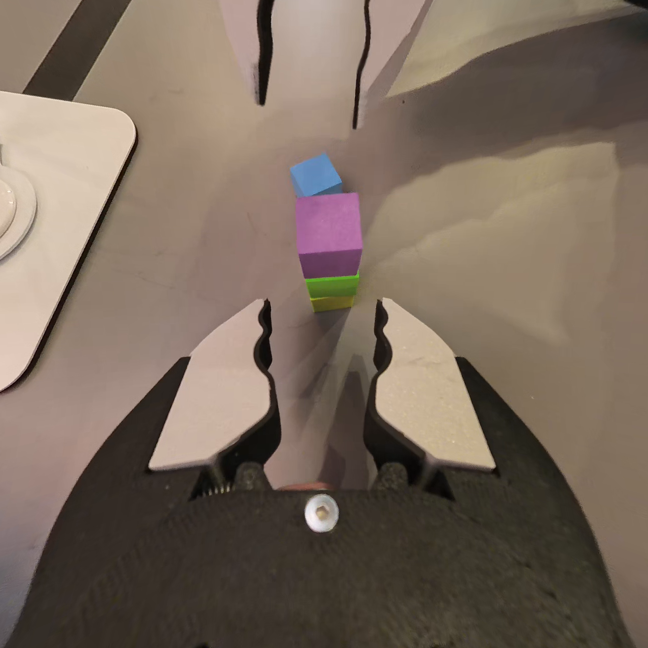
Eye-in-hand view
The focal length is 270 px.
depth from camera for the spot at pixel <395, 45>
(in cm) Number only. 11.2
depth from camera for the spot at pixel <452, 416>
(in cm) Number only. 7.1
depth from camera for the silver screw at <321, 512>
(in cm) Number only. 5.2
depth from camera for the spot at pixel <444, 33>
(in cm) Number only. 22.5
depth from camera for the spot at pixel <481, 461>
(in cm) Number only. 6.1
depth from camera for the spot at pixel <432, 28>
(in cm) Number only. 22.7
